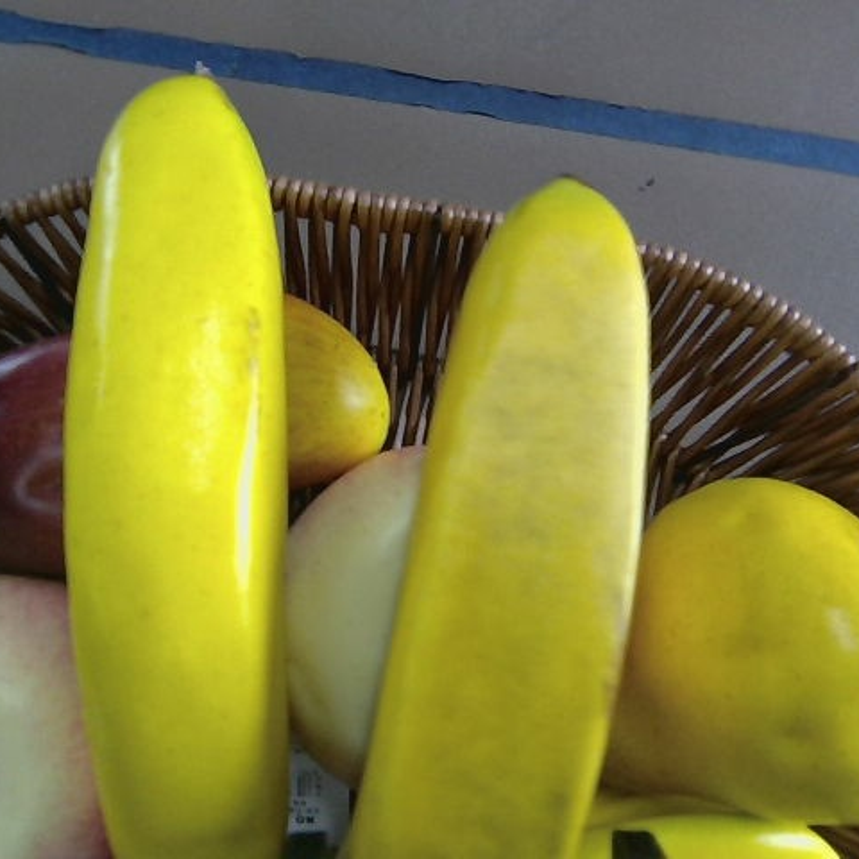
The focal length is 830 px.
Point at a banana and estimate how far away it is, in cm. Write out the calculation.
Location: (174, 389)
Edges: (65, 468), (285, 467)
Size in pixels = √((285 − 65)² + (468 − 467)²) = 220 px
Real size ≈ 3.9 cm
Distance = focal length × real size ÷ size in pixels = 830 × 3.9 ÷ 220 = 14.7 cm
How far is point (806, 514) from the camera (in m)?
0.17
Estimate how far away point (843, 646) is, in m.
0.16
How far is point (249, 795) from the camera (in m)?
0.15
